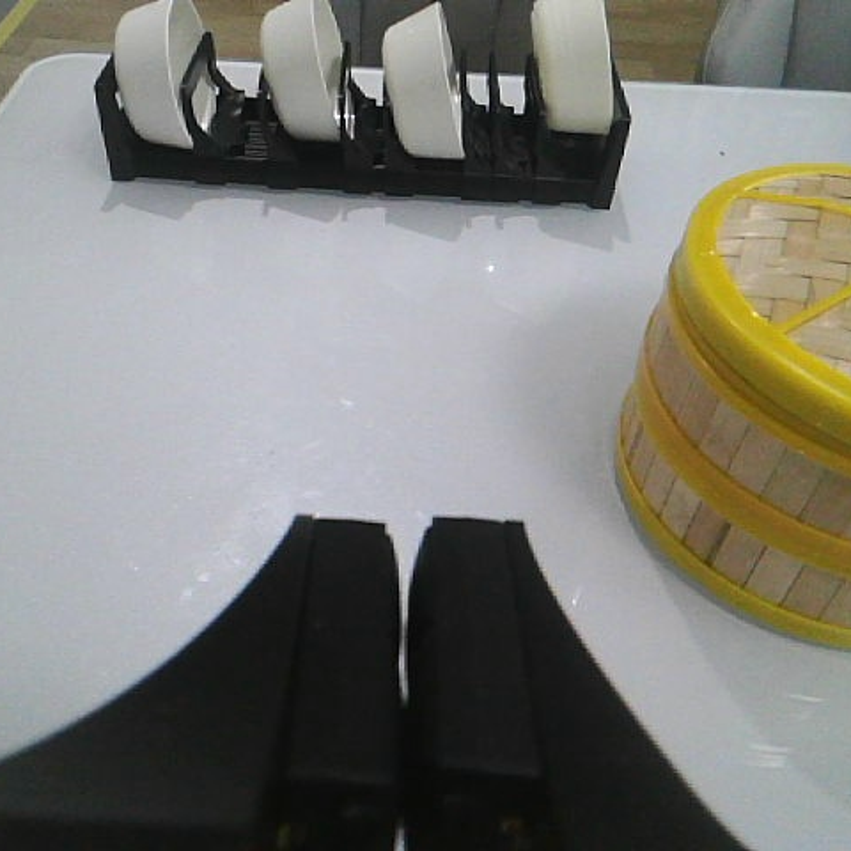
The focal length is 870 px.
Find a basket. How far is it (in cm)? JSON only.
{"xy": [796, 442], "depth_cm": 36.6}
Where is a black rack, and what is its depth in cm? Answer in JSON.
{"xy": [516, 160], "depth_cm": 70.3}
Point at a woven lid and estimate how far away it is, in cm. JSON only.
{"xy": [823, 275], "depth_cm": 38.8}
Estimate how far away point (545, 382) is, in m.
0.557
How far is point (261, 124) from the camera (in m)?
0.712
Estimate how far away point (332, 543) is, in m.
0.109
